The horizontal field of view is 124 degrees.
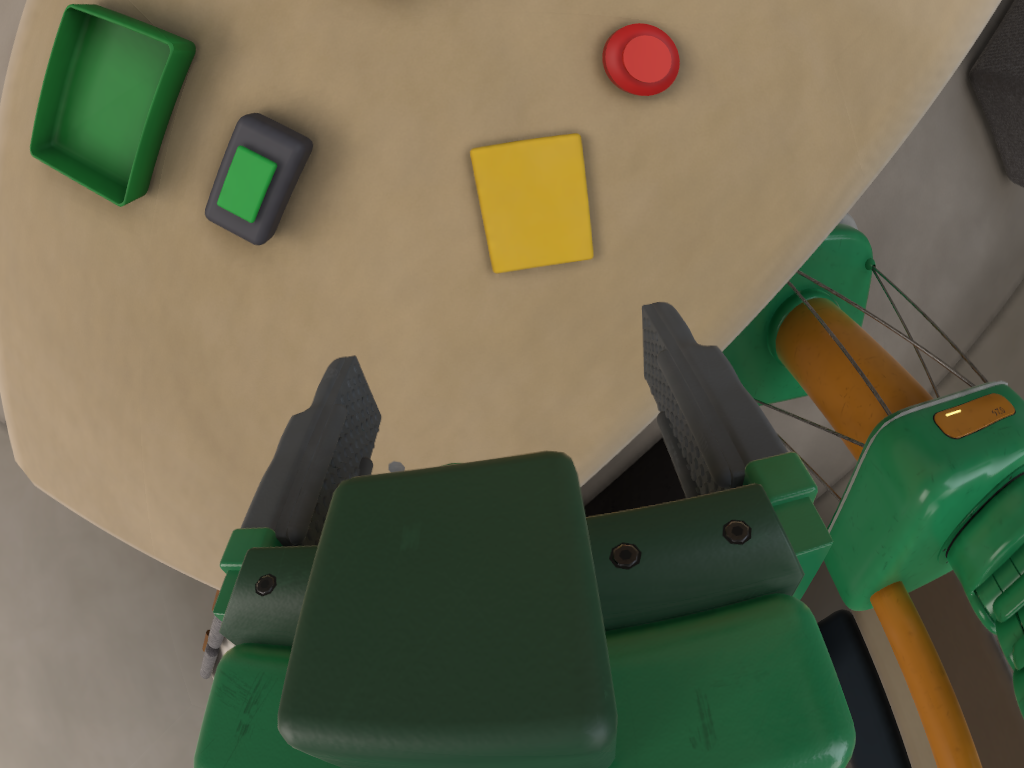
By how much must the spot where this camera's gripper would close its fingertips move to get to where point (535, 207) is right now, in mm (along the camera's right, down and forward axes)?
(20, -123, 173)

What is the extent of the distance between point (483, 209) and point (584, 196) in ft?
0.245

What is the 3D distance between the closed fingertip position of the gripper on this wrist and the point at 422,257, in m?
0.229

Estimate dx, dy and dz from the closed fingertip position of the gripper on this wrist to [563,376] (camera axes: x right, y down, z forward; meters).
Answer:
(0.050, 0.000, 0.271)

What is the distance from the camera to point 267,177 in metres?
0.278

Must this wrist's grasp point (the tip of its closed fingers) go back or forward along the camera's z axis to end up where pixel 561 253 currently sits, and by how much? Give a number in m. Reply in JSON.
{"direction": "forward", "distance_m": 0.195}

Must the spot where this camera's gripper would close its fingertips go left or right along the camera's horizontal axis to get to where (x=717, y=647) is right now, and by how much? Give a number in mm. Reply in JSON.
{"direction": "right", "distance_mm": 29}

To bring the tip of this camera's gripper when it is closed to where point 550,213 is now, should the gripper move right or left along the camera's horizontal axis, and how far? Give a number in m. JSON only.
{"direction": "right", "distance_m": 0.032}

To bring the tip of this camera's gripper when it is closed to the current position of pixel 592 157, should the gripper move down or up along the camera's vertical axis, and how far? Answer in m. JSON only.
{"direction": "up", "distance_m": 0.158}

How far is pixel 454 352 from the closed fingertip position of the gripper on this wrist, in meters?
0.256

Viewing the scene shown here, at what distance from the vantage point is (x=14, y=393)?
40.8 cm

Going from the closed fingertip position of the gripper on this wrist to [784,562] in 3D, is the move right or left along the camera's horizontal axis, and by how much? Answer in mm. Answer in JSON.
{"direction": "right", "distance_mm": 43}

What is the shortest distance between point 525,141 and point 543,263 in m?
0.096

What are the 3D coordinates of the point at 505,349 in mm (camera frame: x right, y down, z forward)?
(-6, -30, 410)

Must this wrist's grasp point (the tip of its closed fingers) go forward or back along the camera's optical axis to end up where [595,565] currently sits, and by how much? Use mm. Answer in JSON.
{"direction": "back", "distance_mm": 93}

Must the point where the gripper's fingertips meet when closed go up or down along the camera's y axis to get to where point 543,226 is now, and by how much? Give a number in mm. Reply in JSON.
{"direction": "up", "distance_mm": 111}

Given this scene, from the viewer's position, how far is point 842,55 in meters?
0.252

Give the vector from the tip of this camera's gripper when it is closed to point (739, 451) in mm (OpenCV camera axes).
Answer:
(50, 21, -69)

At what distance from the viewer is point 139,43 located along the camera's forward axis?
0.220 metres

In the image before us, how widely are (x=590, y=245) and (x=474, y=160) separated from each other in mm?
109
